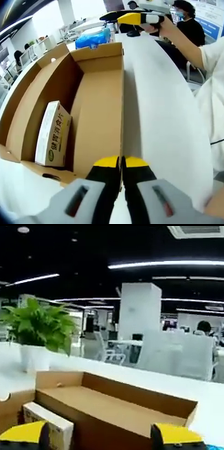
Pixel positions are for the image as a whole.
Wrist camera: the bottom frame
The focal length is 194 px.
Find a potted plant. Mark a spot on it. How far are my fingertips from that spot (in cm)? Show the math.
Where the fingertips would meet: at (109, 417), depth: about 12.8 cm
Potted plant: at (41, 330), depth: about 78.8 cm
Forward = object depth - fingertip depth = 78.8 - 12.8 = 66.0 cm
Right of the fingertips: about -22.6 cm
Down from the fingertips: about -8.8 cm
Distance = sqrt(forward^2 + right^2 + down^2) = sqrt(66.0^2 + (-22.6)^2 + (-8.8)^2) = 70.3 cm
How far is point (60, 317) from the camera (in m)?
0.84
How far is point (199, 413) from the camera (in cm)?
49.5
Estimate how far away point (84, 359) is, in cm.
130.9
